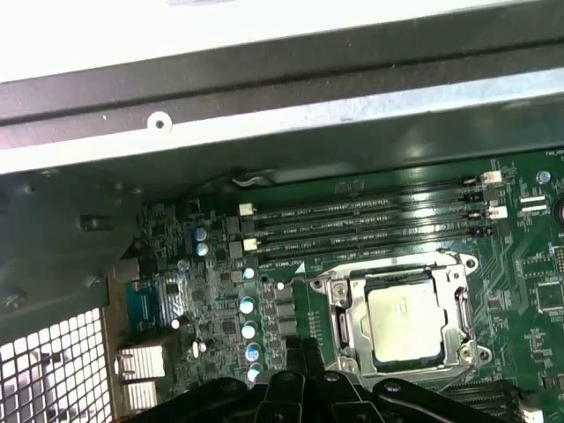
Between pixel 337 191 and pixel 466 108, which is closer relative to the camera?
pixel 466 108

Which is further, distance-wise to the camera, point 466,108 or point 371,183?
point 371,183

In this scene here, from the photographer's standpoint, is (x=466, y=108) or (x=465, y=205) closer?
(x=466, y=108)

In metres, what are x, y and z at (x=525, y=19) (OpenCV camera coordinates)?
(0.047, -0.038, 0.067)

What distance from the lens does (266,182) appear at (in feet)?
0.700

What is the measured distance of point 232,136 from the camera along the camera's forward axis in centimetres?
7.0

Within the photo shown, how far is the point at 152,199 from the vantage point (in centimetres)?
21.3

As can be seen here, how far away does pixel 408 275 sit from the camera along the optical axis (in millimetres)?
208

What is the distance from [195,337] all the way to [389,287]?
123 mm

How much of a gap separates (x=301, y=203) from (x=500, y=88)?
0.153 m

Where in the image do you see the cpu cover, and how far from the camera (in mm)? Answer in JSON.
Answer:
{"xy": [349, 316], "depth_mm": 207}

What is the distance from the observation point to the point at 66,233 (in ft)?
0.406

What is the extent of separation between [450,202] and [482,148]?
3.5 centimetres

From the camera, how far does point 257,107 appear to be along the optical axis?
7.0 cm

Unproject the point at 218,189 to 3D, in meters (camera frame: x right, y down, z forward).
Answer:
(-0.038, -0.015, 0.207)

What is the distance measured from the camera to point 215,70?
0.069 meters

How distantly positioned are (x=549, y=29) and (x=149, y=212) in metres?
0.210

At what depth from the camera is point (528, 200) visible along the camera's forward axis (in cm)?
21.2
